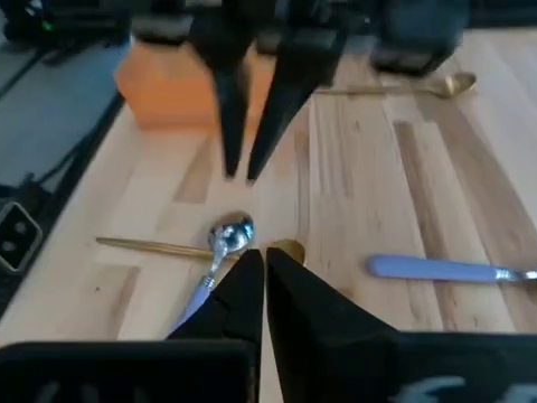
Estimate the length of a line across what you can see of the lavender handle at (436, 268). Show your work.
Real size ≈ 8.9 cm
Edge pixels: (367, 264), (496, 272)
Size in the image = √((496 - 367)² + (272 - 264)²) = 129 px
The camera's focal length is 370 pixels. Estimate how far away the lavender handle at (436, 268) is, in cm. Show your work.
Distance = focal length · real size / size in the image = 370 · 8.9 / 129 = 25.5 cm
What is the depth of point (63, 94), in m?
2.14
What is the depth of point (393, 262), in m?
0.27
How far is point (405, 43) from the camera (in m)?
0.16
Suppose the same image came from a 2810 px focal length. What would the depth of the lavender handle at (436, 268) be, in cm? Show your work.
Distance = focal length · real size / size in the image = 2810 · 8.9 / 129 = 193.9 cm
